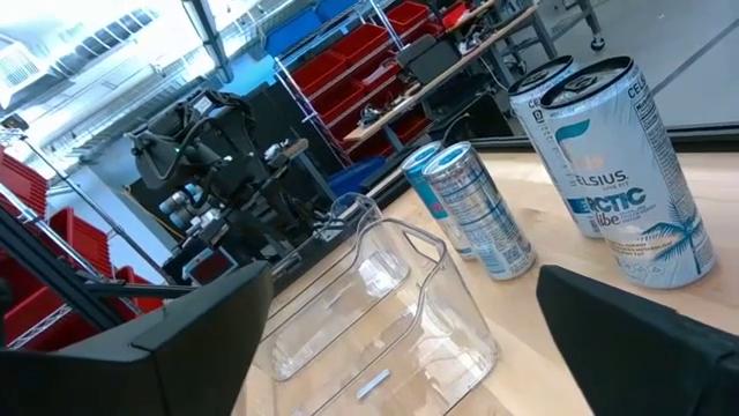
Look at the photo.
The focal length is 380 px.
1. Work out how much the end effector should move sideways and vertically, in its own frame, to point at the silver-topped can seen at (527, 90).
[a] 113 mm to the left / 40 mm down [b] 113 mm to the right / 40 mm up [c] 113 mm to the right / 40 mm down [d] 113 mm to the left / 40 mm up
[b] 113 mm to the right / 40 mm up
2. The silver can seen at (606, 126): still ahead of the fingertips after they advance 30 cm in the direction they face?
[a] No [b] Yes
[a] No
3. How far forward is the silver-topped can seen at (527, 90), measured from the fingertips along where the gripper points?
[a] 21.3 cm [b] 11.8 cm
[a] 21.3 cm
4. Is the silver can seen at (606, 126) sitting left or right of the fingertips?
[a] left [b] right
[b] right
